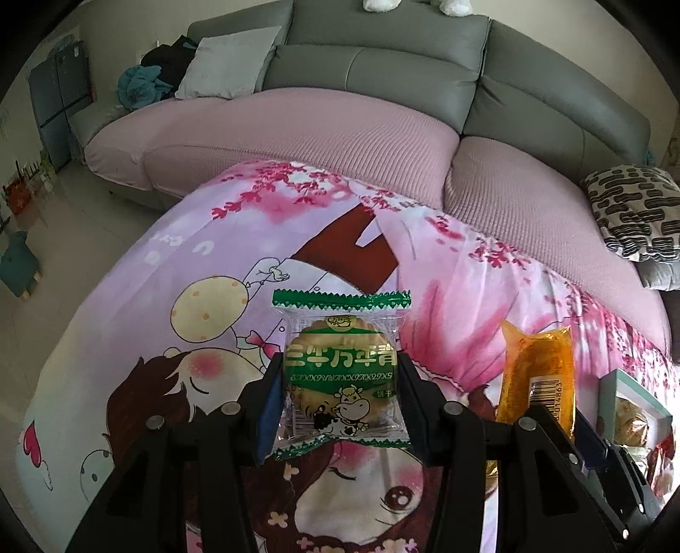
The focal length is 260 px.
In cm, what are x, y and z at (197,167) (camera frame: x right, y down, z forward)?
(-30.6, -27.1, 45.8)

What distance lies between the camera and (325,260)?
0.749ft

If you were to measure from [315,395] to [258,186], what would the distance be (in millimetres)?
276

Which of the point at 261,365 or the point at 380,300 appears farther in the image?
the point at 261,365

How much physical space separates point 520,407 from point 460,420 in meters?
0.093

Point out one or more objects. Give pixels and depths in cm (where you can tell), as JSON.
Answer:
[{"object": "grey sofa", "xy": [374, 64]}, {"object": "green-edged biscuit packet", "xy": [341, 374], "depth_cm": 10.2}]

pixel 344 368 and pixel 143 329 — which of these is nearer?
pixel 344 368

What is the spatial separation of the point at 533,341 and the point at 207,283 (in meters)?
0.246

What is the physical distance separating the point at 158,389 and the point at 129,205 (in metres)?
1.316

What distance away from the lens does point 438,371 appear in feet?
0.607

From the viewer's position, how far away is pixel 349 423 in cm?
9.6

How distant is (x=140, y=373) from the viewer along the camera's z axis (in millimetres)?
151

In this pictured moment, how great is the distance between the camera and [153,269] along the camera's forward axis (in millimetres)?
207

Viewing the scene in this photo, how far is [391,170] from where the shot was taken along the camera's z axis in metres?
0.380

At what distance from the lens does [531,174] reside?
17.54 inches

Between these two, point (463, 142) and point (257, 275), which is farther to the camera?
point (463, 142)

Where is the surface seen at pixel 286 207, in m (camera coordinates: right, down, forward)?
(-0.058, -0.094, 0.271)

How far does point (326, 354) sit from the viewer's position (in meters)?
0.105
